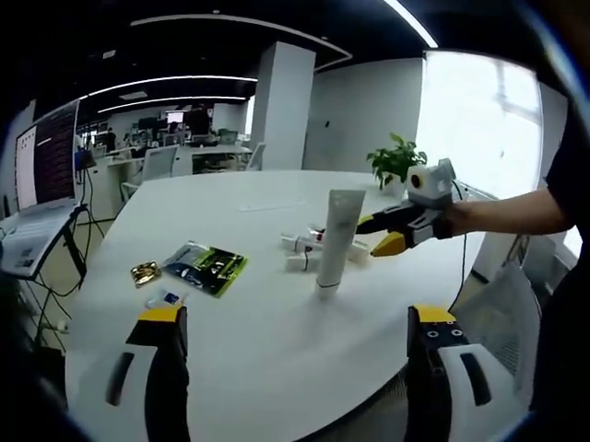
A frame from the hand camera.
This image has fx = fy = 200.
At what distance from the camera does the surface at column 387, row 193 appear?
41.4 in
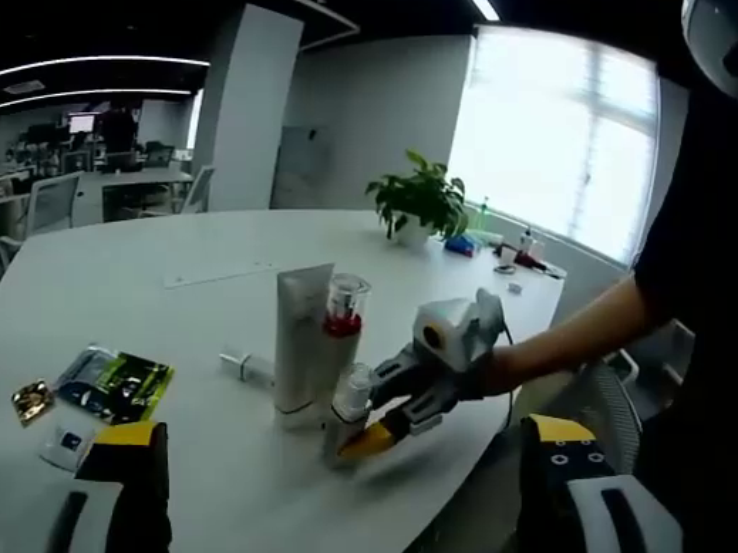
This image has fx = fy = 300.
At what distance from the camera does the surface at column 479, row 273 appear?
41.4 in
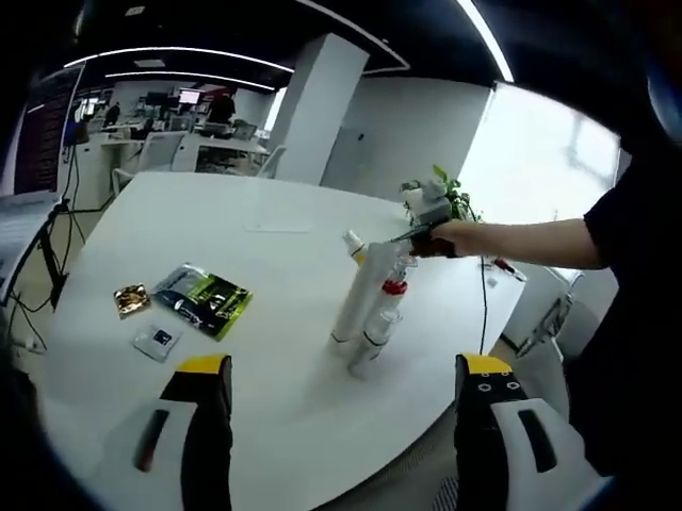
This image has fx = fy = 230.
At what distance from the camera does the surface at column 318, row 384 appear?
10.3 in
